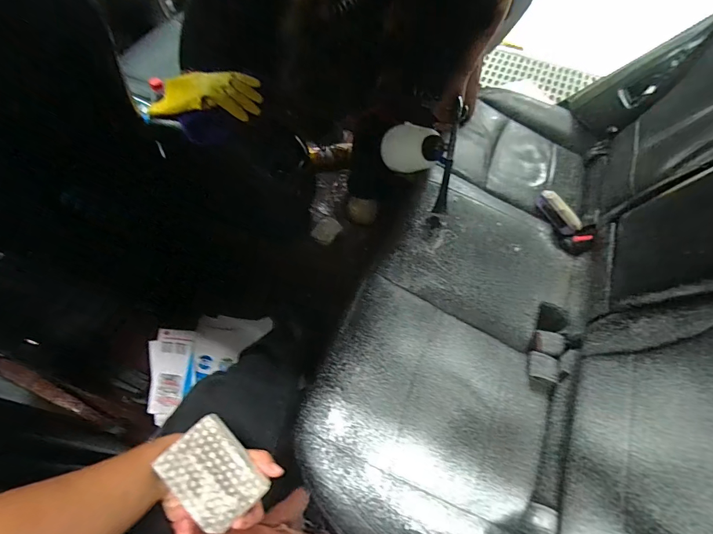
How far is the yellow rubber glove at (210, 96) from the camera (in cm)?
87.6
